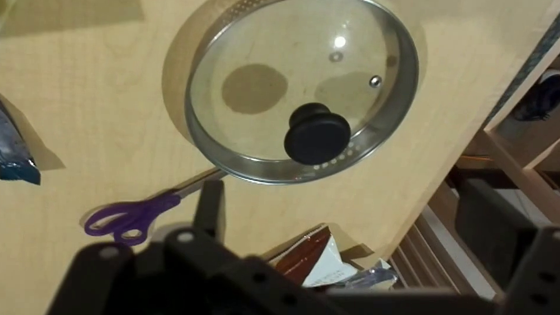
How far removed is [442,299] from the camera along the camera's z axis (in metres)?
0.096

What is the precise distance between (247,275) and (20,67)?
33.0cm

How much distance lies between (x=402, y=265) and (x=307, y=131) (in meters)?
0.599

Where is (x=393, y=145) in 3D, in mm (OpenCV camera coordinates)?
(125, -14, 485)

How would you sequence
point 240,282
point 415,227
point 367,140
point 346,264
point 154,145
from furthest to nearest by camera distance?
point 415,227, point 346,264, point 367,140, point 154,145, point 240,282

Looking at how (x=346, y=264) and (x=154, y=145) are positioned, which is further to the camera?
(x=346, y=264)

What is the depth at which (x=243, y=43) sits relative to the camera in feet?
1.178

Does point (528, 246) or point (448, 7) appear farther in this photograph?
point (448, 7)

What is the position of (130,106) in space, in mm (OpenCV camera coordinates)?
(-135, -46, 384)

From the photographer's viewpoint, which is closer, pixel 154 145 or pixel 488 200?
pixel 488 200

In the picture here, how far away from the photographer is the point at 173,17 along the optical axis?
0.333 metres

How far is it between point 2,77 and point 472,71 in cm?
42.3

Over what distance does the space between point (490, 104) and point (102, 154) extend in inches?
15.93

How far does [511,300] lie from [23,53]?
362 mm

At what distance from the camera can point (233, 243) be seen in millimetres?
563

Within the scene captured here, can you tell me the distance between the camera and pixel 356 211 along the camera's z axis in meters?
0.562

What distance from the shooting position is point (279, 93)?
404mm

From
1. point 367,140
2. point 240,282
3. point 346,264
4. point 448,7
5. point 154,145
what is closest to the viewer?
point 240,282

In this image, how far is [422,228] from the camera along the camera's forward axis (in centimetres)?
87.9

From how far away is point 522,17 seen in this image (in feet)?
1.299

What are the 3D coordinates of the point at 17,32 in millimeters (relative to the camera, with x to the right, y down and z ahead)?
(-198, -94, 317)

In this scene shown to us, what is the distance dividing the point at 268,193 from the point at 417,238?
47.8 cm

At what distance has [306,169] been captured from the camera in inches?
18.33
